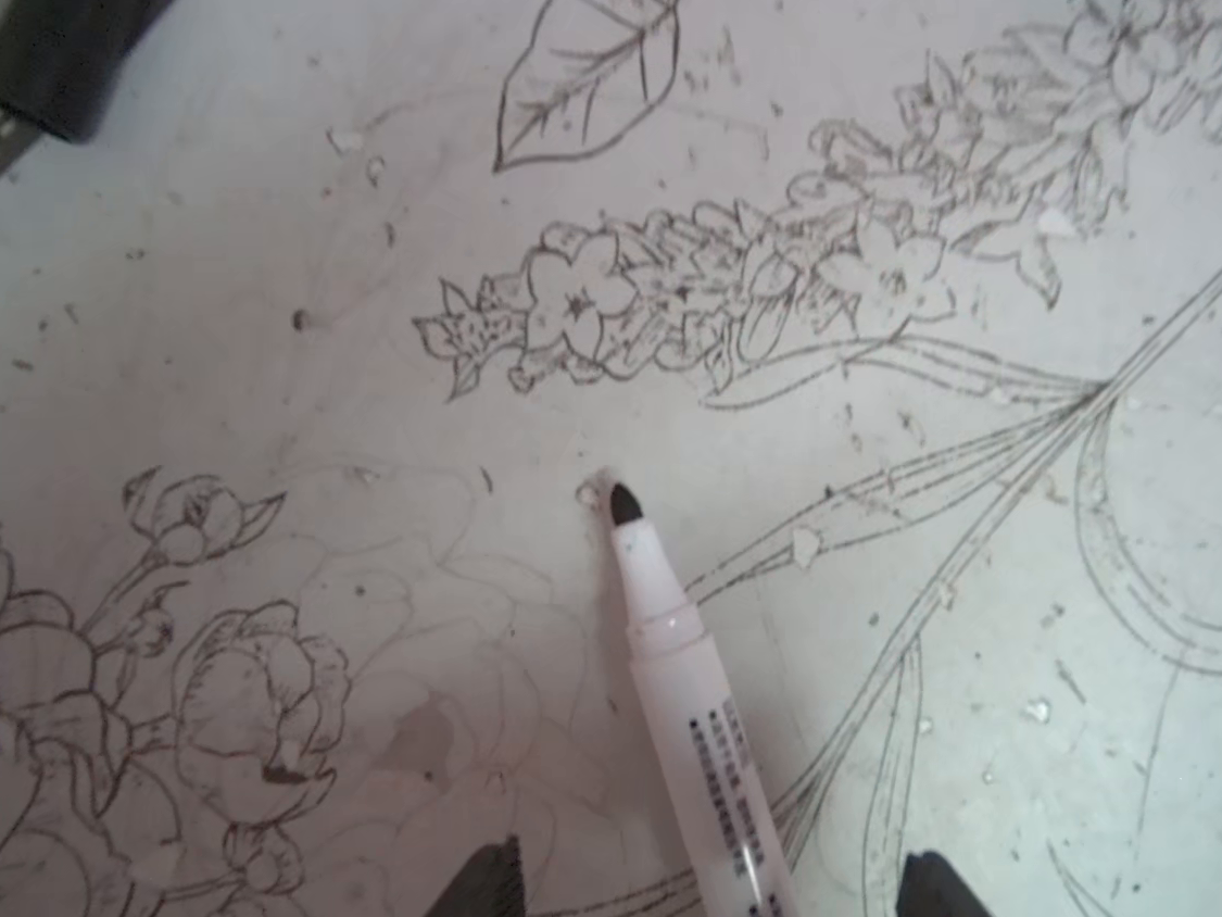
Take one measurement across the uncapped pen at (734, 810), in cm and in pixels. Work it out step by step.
Real size ≈ 1.4 cm
Opposite edges: (678, 828), (767, 801)
Apparent size = √((767 − 678)² + (828 − 801)²) = 93 px
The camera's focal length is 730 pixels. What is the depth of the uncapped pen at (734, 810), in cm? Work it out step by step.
Distance = focal length × real size ÷ apparent size = 730 × 1.4 ÷ 93 = 11.0 cm
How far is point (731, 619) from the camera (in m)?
0.121
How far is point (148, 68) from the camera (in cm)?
12.3
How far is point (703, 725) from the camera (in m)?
0.107
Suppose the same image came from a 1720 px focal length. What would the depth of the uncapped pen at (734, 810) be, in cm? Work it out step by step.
Distance = focal length × real size ÷ apparent size = 1720 × 1.4 ÷ 93 = 25.9 cm
